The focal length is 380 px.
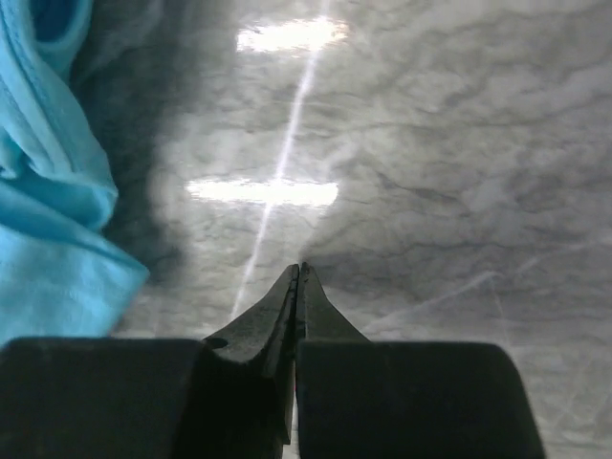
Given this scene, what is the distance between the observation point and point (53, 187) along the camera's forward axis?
0.133 metres

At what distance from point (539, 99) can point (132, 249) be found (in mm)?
172

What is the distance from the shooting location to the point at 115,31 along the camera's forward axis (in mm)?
135

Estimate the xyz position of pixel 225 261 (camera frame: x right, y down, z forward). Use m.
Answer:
(-0.038, 0.015, 0.163)

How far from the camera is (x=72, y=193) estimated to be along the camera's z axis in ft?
0.448

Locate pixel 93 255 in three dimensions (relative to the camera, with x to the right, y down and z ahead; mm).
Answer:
(-85, 11, 143)

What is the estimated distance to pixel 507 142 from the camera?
0.373ft

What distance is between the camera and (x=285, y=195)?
142mm

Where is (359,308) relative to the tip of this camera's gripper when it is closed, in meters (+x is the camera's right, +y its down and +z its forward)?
(0.024, 0.014, 0.004)

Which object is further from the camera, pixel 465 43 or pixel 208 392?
pixel 465 43

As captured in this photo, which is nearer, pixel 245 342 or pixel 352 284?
pixel 245 342

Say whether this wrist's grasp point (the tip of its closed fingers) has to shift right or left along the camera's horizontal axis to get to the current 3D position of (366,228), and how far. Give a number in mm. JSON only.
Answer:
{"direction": "right", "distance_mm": 25}

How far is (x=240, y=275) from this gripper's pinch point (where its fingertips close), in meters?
0.030

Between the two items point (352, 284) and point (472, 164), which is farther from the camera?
point (352, 284)

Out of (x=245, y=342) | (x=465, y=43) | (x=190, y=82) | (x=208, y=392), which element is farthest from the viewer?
(x=190, y=82)

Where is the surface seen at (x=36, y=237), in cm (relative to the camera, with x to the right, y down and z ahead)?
(-10.0, 0.4, 13.3)

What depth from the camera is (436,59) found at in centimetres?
11.0

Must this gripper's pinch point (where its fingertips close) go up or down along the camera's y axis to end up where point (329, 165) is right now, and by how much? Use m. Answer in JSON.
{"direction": "up", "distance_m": 0.040}

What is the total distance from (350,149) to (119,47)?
0.094 metres

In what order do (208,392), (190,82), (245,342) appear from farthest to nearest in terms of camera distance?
(190,82) → (245,342) → (208,392)

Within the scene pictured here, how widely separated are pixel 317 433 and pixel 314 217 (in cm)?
11.5

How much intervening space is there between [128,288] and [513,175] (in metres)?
0.149

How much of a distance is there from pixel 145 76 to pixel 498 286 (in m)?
0.150

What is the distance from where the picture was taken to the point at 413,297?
14.4 cm

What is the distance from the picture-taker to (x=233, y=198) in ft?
0.488

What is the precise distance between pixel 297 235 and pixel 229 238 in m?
0.031

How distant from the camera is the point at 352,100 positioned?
122mm
